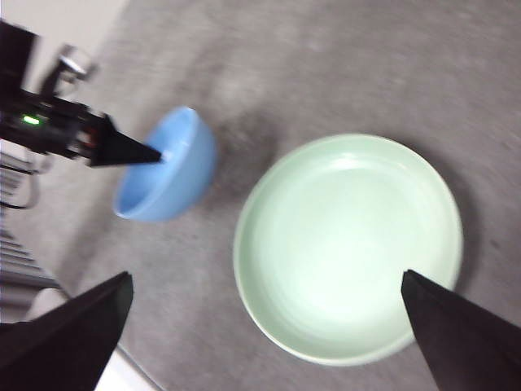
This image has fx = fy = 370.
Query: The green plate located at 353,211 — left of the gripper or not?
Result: no
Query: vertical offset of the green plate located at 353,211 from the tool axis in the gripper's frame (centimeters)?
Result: It's 6.4 cm down.
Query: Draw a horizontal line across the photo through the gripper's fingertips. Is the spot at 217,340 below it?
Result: Yes.
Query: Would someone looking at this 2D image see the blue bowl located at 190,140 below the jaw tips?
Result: No.
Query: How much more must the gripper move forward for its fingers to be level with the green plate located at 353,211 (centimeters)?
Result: 20.3 cm along the approach axis.
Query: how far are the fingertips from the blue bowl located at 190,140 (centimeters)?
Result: Looks like 25.5 cm.
